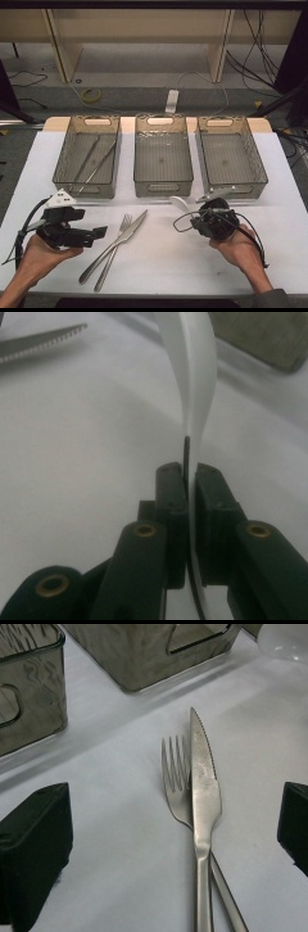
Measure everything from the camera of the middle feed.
Operator: What's the z-distance of the spot at column 73, row 553 from the camera? Tell me briefly.
Robot: Close to 0.141 meters.
Operator: camera to the white plastic spoon at column 190, row 370 distance pls
Tell me briefly.
Robot: Somewhere near 0.095 meters.
Operator: Camera-to-spot at column 85, row 341 range? Tell me briefly.
Robot: 0.184 meters or so.
Operator: I'd like the distance from the camera to the spot at column 116, row 407. Tell me briefly.
Robot: 0.166 meters, roughly.
Operator: Is the spot at column 218, row 485 in front of the spot at column 172, row 422, as seen from the camera? (yes/no)
Robot: Yes.
Operator: From the camera, how far is the spot at column 44, row 489? Answer in a sentence.
Robot: It's 0.154 meters away.
Operator: Looking at this photo, what's the depth of the spot at column 195, row 386? Answer in a sentence.
Robot: Its depth is about 0.095 meters.
